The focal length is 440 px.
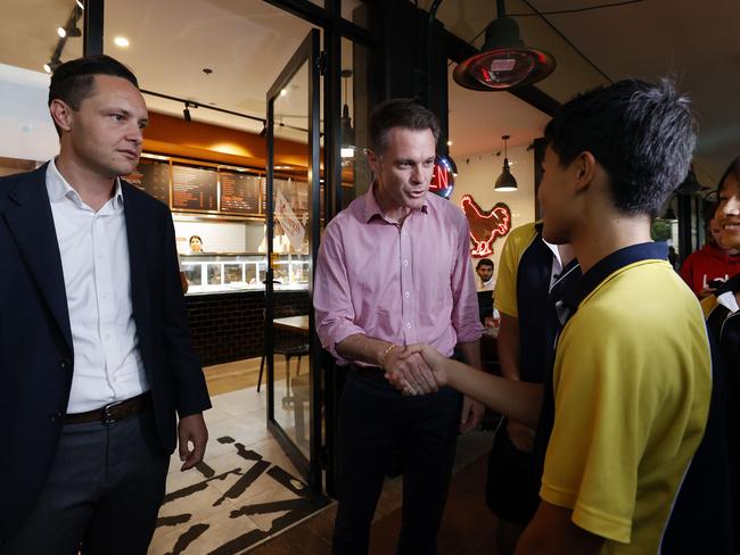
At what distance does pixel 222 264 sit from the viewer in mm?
6445

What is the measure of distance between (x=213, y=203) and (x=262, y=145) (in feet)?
4.04

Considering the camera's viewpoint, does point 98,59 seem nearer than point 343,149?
Yes

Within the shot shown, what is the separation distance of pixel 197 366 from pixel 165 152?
19.5 feet

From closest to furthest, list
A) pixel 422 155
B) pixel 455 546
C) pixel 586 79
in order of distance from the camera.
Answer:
1. pixel 422 155
2. pixel 455 546
3. pixel 586 79

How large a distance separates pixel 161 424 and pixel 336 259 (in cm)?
83

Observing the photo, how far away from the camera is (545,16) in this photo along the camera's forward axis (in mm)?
4156

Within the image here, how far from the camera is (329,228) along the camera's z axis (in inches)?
70.7

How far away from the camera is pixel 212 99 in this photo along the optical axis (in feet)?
18.1

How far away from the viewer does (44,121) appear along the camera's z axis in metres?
1.67

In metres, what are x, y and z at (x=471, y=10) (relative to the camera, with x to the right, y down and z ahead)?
(0.82, -2.14, 3.52)

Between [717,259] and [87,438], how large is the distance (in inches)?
168

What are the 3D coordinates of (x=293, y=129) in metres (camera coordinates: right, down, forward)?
(-0.56, -1.09, 3.22)

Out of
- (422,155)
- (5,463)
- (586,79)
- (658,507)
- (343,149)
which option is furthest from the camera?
(586,79)

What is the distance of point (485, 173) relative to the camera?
773 centimetres

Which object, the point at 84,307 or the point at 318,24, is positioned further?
the point at 318,24

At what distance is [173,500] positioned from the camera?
2.66 meters

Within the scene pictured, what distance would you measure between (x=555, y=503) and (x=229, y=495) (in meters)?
2.52

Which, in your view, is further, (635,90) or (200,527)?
(200,527)

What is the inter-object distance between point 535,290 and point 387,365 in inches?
22.6

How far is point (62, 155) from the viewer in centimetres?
129

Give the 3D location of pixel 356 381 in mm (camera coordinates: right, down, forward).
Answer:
(-51, 406, 1715)

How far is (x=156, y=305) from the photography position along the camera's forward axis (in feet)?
4.73
